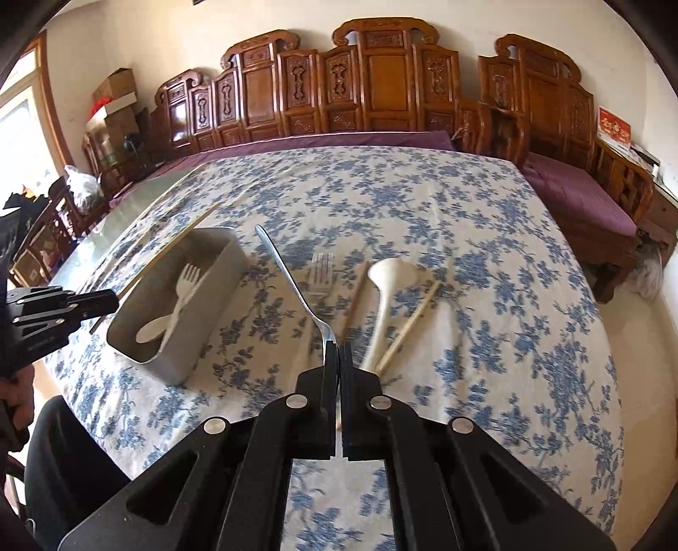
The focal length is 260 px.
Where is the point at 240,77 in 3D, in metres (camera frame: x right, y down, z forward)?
(-0.571, -1.221, 1.082)

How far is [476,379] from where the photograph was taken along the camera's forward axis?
0.204 metres

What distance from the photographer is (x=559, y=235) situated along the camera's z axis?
322mm

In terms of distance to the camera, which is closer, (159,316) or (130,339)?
(130,339)

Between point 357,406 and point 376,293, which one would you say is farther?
point 376,293

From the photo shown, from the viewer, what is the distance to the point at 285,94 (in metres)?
1.109

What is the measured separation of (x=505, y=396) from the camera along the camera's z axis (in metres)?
0.186

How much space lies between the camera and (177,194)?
606 mm

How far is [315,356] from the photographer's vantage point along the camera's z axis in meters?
0.244

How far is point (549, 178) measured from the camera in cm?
63.0

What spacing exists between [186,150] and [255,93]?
0.689m

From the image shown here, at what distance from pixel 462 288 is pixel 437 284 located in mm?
31

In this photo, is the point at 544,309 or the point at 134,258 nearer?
the point at 544,309

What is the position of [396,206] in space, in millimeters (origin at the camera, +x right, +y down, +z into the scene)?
(96, -129, 405)

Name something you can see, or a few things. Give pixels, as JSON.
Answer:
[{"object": "clamped metal spoon", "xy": [293, 280]}]

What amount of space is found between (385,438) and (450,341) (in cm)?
19.2

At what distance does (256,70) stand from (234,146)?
19.43 inches

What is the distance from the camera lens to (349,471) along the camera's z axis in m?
0.167
